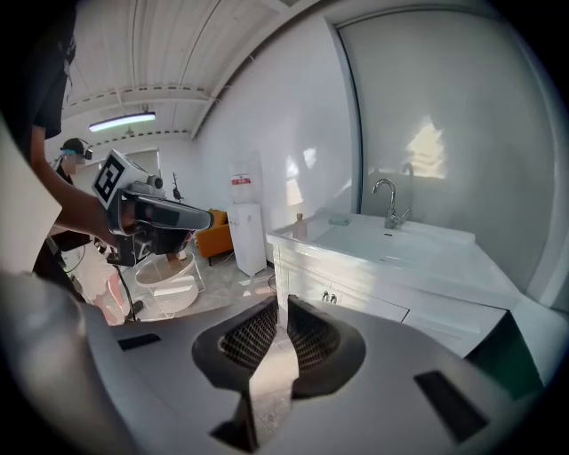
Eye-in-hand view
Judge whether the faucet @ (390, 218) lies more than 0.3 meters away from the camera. yes
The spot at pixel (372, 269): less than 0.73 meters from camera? yes
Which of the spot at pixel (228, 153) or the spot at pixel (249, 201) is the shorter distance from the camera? spot at pixel (249, 201)
